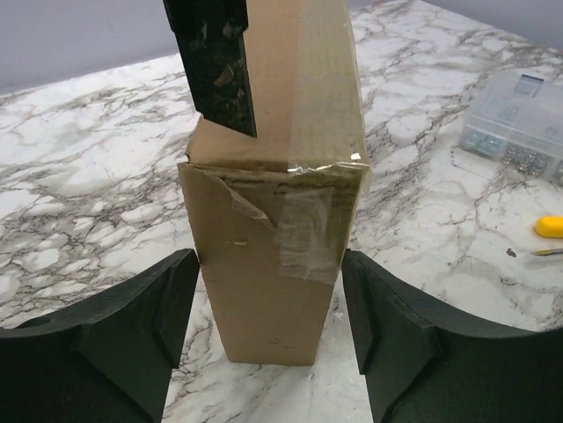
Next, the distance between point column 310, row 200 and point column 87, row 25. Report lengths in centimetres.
roughly 57.3 centimetres
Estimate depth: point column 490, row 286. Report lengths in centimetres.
roughly 28.6 centimetres
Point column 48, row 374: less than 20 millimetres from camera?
no
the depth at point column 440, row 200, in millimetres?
roughly 352 millimetres
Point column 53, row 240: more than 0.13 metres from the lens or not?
yes
